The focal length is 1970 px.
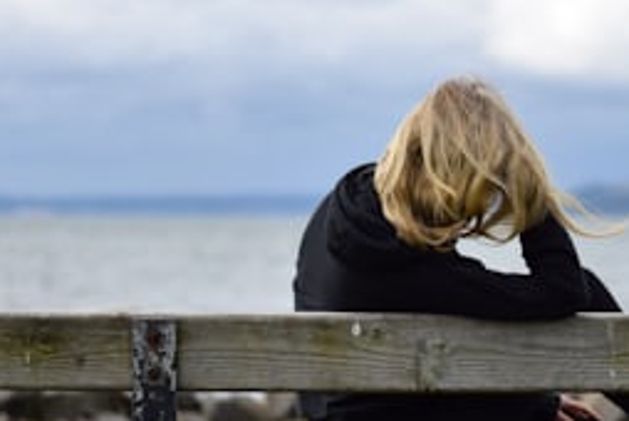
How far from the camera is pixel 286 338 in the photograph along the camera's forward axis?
618 centimetres

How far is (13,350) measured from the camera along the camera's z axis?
6226mm

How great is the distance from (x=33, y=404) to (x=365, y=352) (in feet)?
48.2

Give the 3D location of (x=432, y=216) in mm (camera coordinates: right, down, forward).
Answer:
(376, 20, 6281)

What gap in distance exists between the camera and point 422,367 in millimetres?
6201

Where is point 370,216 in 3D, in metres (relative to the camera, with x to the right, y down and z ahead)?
(0.18, 0.02, 6.35)

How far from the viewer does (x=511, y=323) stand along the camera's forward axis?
6210 mm

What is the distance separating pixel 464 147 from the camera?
6.19 meters

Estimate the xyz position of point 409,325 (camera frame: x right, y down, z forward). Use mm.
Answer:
(301, 364, 6203)

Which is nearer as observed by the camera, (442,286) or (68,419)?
(442,286)

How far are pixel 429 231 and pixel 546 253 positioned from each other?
0.38 metres

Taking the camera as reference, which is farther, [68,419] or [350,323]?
[68,419]

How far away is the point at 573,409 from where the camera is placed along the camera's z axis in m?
6.75

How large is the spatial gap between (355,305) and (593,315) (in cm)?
79

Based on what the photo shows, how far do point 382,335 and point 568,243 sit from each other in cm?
67

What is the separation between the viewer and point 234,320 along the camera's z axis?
6.19 m

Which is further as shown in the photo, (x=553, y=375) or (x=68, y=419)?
(x=68, y=419)

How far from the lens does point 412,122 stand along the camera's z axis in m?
6.27

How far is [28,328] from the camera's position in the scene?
20.4 feet

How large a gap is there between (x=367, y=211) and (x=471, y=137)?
0.42m

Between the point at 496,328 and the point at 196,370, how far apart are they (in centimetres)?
96
